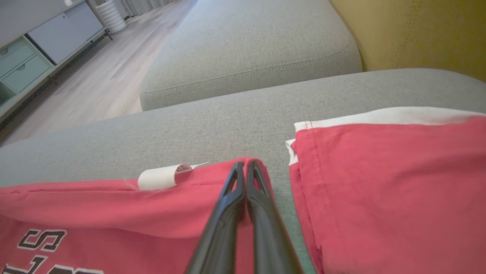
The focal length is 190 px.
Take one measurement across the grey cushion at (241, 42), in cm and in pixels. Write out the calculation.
Physical size ≈ 48.3 cm
Edge pixels: (156, 58), (344, 24)
Size in pixels = sqrt((344 - 156)^2 + (58 - 24)^2) = 191 px
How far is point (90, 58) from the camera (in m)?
2.11
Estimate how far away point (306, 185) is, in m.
0.15
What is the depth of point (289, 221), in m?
0.15
